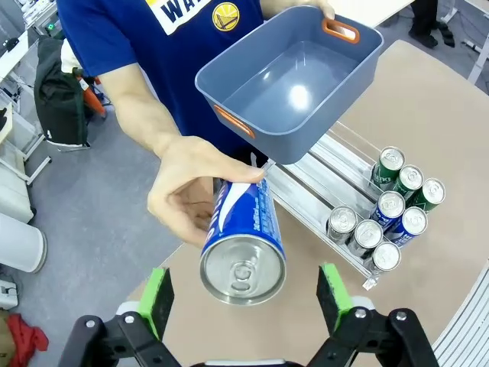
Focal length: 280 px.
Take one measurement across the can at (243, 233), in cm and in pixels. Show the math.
Actual size ≈ 9.6 cm
Opposite edges: (243, 183), (243, 305)
Apparent size = 305 - 183 = 122 px
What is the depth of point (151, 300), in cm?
10.8
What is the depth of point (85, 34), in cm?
38.6
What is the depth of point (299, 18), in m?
0.463
